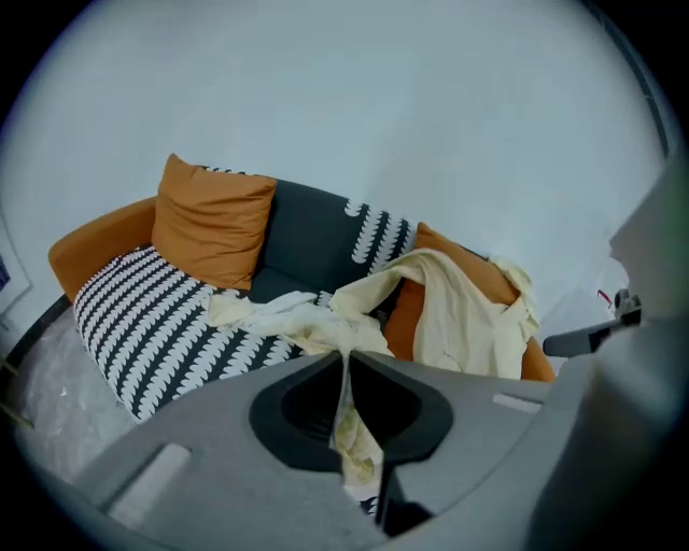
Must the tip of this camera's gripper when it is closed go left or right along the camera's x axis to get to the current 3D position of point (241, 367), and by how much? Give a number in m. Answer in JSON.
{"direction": "left", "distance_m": 0.204}

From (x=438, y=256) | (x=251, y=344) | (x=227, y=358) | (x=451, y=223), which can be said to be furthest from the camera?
(x=451, y=223)

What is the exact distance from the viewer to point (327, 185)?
49.4cm

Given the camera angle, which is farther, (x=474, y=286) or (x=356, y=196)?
(x=356, y=196)

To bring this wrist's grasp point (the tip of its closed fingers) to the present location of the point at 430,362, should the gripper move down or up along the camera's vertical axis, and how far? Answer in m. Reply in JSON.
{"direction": "down", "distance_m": 0.136}

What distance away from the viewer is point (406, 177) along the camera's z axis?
43.6 centimetres

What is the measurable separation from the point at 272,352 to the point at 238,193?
38.9cm

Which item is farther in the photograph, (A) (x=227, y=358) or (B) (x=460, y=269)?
(B) (x=460, y=269)

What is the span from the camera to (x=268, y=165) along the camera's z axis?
1.588 feet

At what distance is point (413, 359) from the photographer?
321 mm

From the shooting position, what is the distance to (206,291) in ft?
1.22

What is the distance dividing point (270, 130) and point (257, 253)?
1.397 feet

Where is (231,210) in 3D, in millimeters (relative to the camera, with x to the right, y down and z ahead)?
(-282, -159, 356)

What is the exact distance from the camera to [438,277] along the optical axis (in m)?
0.33

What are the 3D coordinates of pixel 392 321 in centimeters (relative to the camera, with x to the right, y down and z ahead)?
(12.6, 12.3, 38.7)

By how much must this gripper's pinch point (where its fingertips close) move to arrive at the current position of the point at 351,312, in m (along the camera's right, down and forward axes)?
(0.015, 0.045, 0.275)

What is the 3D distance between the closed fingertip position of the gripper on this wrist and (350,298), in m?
0.27

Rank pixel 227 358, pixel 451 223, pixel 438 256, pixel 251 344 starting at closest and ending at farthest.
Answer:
pixel 227 358 < pixel 251 344 < pixel 438 256 < pixel 451 223

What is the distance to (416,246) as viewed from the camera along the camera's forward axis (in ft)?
1.37

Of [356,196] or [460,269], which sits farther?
[356,196]

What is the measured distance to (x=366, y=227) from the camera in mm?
467

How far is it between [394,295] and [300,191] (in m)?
0.42

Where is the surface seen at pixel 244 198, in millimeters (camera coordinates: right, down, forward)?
(-244, -186, 354)

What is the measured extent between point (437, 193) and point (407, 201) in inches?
3.98

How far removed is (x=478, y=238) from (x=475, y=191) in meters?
0.17

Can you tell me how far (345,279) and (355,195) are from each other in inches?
10.77

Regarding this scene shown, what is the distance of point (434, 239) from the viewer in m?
0.39
